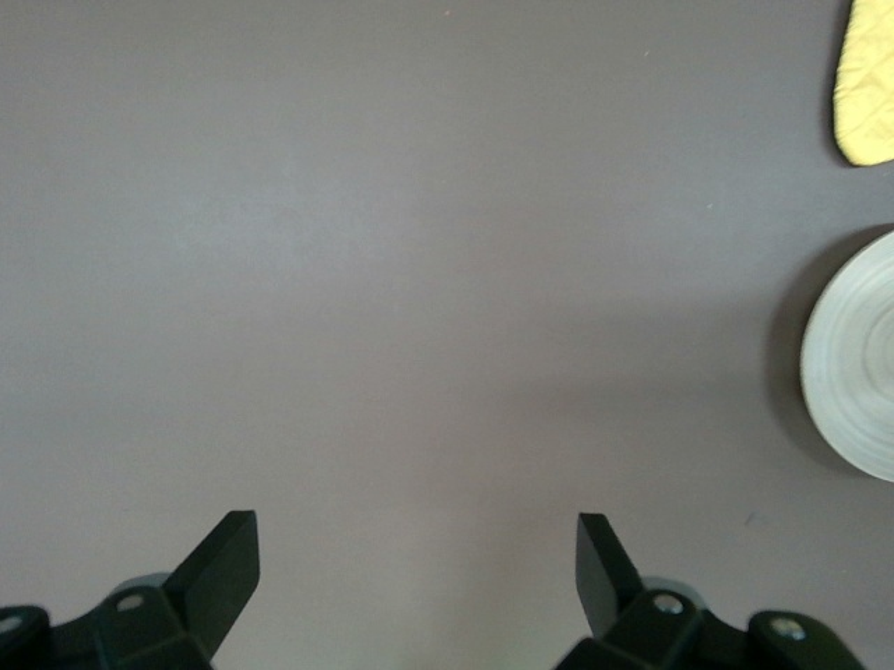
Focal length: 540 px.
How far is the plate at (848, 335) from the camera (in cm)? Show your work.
Real size ~ 22.6 cm
Edges: (847, 263), (847, 459)
Size in pixels = 459 - 263 = 196 px
Distance = focal length * real size / size in pixels = 540 * 22.6 / 196 = 62.3 cm
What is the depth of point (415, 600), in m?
0.670
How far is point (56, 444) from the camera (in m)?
0.649
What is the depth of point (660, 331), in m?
0.620
